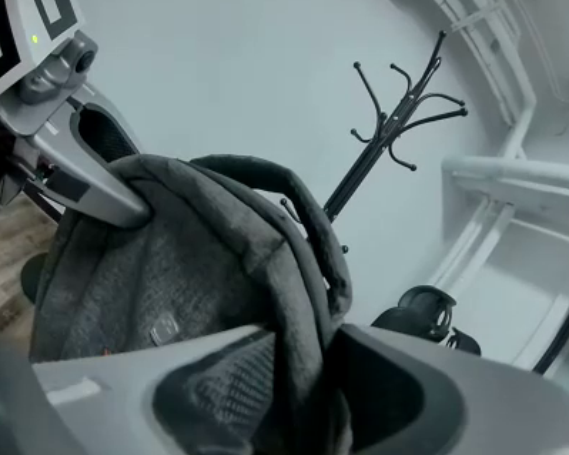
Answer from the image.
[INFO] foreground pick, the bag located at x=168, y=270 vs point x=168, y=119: bag located at x=168, y=270
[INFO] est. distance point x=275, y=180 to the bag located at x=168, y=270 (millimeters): 89
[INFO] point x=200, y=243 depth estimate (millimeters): 128
